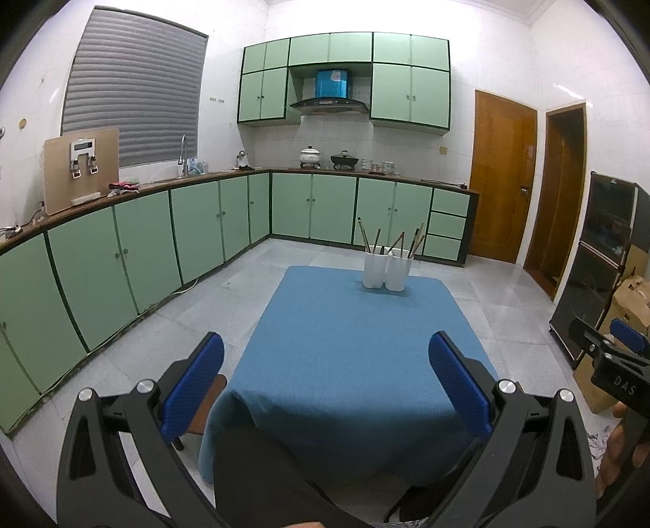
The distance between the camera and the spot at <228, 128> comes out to 7.9 ft.
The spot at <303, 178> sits 8.1 ft from the camera.
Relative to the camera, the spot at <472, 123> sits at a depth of 7.1 ft.
